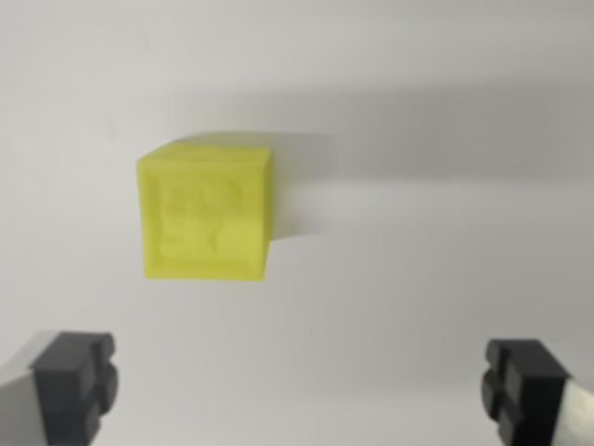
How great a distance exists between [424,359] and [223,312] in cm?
12.5

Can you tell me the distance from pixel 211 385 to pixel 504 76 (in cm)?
24.0

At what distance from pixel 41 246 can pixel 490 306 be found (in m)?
0.257

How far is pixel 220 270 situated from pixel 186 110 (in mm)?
87

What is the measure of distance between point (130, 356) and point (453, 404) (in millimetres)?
201

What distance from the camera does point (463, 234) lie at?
10.36 inches

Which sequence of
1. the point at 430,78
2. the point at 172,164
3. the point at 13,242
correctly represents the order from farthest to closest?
the point at 13,242 > the point at 430,78 > the point at 172,164

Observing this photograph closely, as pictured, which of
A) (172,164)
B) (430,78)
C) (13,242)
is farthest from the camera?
(13,242)

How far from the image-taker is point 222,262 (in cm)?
21.4

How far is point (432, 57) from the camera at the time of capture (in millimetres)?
235

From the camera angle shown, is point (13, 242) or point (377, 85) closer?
point (377, 85)

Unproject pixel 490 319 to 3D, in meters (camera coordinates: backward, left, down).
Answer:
(-0.279, -0.110, 0.056)

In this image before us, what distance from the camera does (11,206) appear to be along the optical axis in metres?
0.255

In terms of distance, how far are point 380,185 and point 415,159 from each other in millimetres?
22

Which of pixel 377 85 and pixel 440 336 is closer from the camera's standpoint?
pixel 377 85

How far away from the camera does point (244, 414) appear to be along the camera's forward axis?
0.973 ft

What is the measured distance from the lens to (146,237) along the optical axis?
210 millimetres

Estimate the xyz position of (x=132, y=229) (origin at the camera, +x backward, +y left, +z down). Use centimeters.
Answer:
(-26.0, 9.5, 0.3)

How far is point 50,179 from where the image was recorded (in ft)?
0.824

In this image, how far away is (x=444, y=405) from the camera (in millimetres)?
296

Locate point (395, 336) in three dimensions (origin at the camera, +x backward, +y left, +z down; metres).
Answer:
(-0.282, -0.055, 0.067)

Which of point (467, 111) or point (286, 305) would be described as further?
point (286, 305)

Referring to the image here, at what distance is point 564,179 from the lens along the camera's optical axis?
0.254 m
